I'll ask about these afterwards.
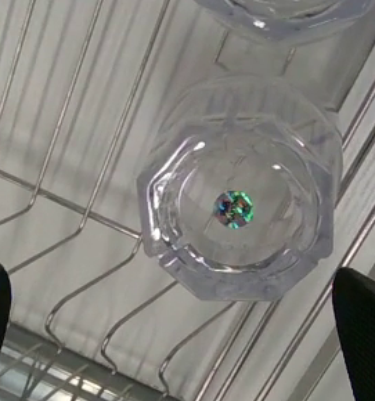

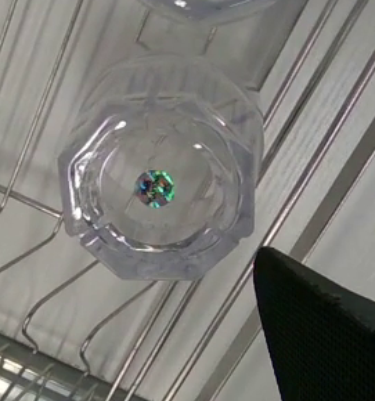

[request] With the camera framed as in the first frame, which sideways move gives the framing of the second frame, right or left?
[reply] right
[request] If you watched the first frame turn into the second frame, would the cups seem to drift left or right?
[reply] left
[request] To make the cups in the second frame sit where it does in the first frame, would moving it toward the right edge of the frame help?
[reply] yes
